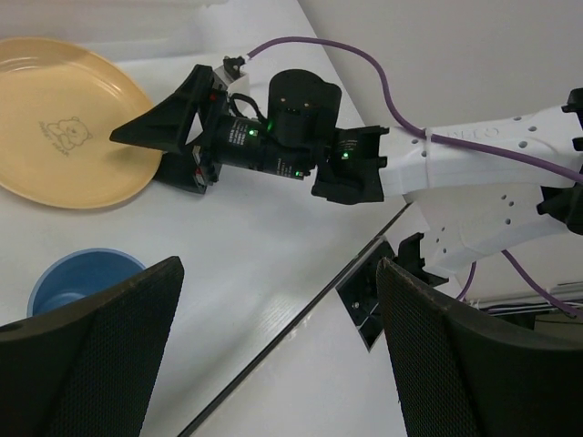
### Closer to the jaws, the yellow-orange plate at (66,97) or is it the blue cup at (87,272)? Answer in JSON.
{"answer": "blue cup"}

